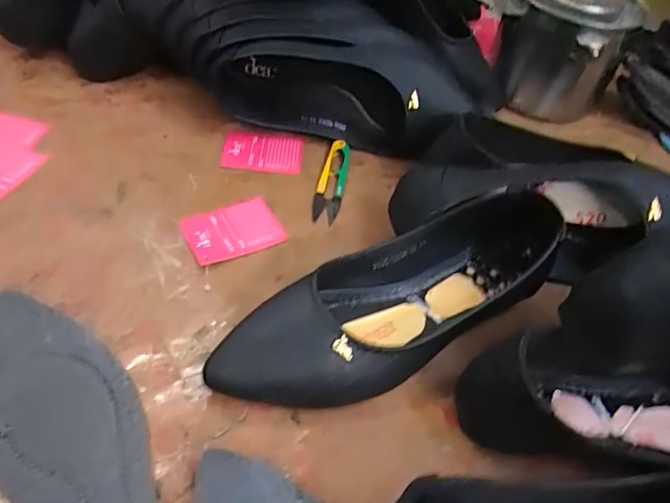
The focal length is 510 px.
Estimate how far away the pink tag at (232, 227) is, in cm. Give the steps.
Opposite edges: (187, 244), (277, 218)
True span across the view ≈ 7.5 cm
Span in pixels = √((277 - 187)² + (244 - 218)²) = 94 px
Distance from the camera = focal length × true span / span in pixels = 510 × 7.5 / 94 = 40.7 cm
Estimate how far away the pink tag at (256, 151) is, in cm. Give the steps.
Opposite edges: (222, 148), (302, 155)
True span across the view ≈ 7.5 cm
Span in pixels = √((302 - 222)² + (155 - 148)²) = 80 px
Distance from the camera = focal length × true span / span in pixels = 510 × 7.5 / 80 = 47.8 cm
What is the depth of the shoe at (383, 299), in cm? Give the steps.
Opposite edges: (211, 389), (562, 215)
True span across the view ≈ 26.8 cm
Span in pixels = √((562 - 211)² + (389 - 215)²) = 392 px
Distance from the camera = focal length × true span / span in pixels = 510 × 26.8 / 392 = 34.9 cm
